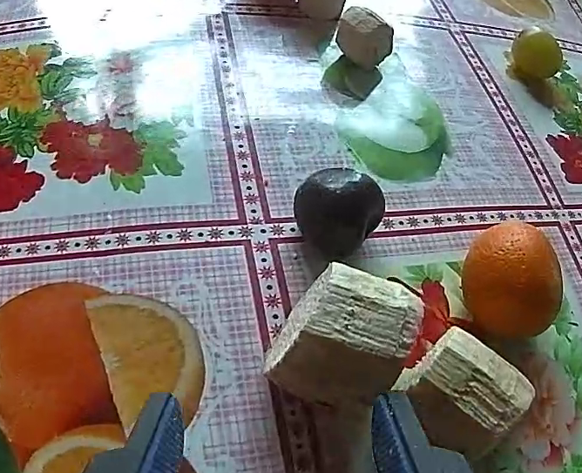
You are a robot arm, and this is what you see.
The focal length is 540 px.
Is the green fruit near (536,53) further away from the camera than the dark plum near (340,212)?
yep
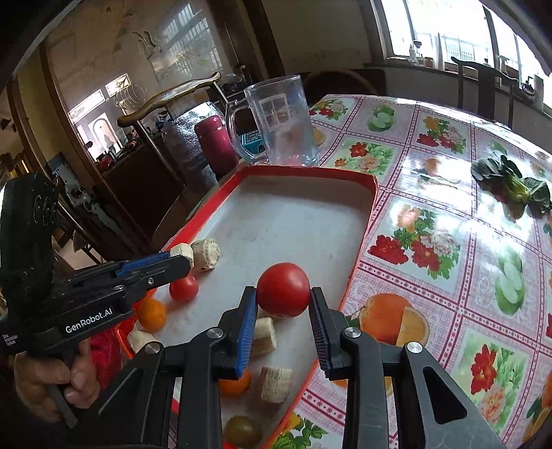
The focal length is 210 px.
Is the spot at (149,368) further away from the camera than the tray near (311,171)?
nope
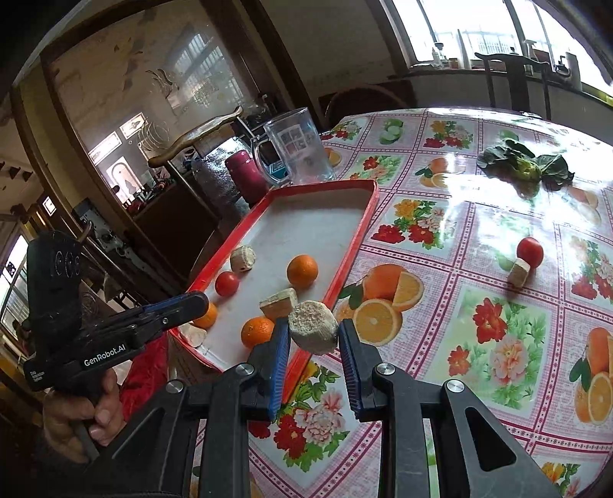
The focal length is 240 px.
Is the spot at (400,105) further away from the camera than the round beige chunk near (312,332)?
yep
